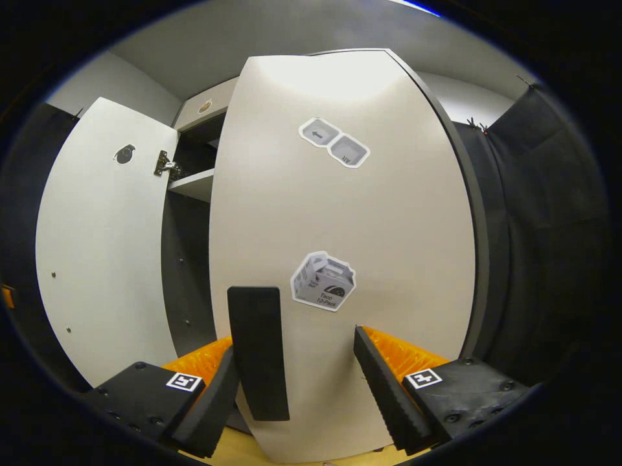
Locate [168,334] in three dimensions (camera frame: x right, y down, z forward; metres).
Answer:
(-0.284, 0.229, 0.292)

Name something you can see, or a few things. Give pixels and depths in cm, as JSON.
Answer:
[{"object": "hinge", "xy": [166, 166], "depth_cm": 32.6}]

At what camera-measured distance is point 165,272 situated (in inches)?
12.98

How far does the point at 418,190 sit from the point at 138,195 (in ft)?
1.40

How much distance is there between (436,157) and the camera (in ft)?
0.59

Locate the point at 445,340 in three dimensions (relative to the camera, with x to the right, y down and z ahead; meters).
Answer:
(0.139, 0.121, 0.150)

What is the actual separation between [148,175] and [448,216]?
472 mm

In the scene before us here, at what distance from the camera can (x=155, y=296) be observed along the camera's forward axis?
290 millimetres

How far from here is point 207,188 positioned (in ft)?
1.24

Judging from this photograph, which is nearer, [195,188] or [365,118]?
[365,118]

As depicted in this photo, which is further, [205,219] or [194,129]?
[205,219]

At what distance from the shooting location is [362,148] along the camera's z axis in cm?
18.6

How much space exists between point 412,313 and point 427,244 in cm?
7.3

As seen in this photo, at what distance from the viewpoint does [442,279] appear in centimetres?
16.2

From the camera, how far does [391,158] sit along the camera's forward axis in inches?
7.20

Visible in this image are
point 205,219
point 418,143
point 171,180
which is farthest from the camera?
point 205,219

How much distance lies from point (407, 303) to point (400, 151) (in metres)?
0.17

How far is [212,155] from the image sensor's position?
1.590 ft
